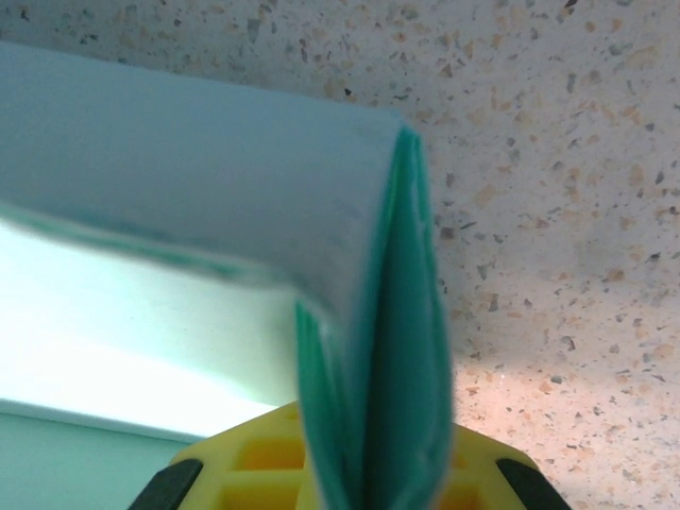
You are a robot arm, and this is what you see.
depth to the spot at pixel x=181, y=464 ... 62 millimetres
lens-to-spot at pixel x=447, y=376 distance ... 104 millimetres
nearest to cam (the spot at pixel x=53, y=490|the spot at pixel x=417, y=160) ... the spot at pixel x=417, y=160
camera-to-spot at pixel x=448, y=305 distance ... 100 millimetres
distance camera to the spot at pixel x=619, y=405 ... 106 millimetres
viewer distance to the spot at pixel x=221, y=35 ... 85 millimetres
